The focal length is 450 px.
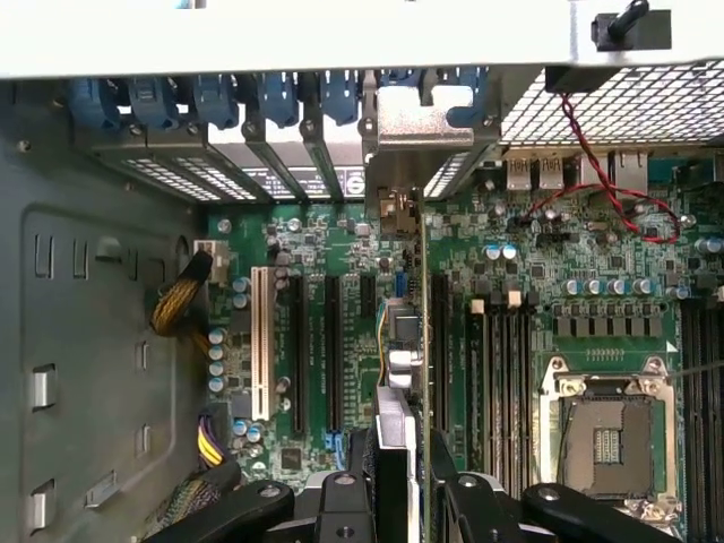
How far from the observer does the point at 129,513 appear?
7.59 inches

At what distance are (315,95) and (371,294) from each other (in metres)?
0.128

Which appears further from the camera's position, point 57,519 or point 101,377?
point 101,377

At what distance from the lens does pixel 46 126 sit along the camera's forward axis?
5.69 inches

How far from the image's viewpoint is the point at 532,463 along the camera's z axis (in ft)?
0.834

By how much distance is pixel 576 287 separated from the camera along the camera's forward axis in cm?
24.9

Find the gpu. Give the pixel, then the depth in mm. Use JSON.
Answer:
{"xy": [397, 434], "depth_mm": 131}

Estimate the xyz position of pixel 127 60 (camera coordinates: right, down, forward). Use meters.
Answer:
(-0.060, -0.055, 0.113)

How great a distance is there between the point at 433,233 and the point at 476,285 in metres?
0.039

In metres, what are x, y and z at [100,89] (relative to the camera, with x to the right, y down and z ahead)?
(-0.084, -0.060, 0.141)

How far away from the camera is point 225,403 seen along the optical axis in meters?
0.261

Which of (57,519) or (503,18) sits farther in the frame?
(57,519)

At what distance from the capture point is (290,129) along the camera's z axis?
15.7 centimetres

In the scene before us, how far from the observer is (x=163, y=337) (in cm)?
22.5

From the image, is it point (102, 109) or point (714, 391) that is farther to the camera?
point (714, 391)

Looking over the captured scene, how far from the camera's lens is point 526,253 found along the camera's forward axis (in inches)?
10.22

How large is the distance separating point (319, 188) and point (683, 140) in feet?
0.604

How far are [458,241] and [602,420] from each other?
131mm
